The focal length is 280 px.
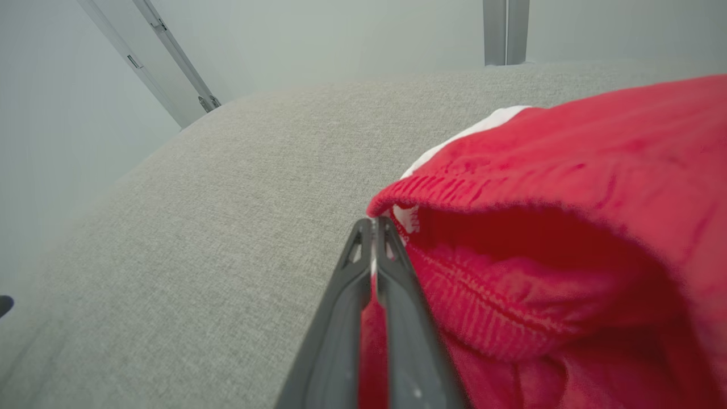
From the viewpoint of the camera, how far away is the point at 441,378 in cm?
5.3

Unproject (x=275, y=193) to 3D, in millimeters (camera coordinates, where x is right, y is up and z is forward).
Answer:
(-64, 7, 205)

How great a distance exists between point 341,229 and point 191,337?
0.098m

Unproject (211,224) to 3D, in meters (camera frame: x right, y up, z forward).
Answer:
(-0.113, -0.015, 0.207)

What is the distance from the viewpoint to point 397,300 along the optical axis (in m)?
0.070

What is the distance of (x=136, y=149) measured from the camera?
725mm

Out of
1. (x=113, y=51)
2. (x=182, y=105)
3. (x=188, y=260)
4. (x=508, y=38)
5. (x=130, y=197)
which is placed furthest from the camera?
(x=182, y=105)

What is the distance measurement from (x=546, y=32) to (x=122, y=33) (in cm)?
97.7

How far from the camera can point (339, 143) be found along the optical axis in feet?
0.748

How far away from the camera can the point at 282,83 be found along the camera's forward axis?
0.834 m

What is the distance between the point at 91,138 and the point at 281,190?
748 millimetres

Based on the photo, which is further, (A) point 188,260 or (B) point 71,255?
(B) point 71,255

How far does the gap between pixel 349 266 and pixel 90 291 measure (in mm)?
246

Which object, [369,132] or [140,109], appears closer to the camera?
[369,132]

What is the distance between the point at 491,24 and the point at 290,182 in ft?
1.647

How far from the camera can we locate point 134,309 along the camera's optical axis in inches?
6.89

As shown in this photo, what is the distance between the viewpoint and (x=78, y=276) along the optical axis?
227 millimetres

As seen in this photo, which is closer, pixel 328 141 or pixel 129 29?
pixel 328 141

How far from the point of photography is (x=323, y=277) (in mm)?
142

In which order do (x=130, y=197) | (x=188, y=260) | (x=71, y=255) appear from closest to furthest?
(x=188, y=260) → (x=71, y=255) → (x=130, y=197)

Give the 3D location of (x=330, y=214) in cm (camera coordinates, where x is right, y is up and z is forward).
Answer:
(-2.0, -0.7, 17.1)

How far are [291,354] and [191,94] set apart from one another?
1.145 m

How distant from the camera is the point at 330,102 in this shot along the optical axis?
0.302m
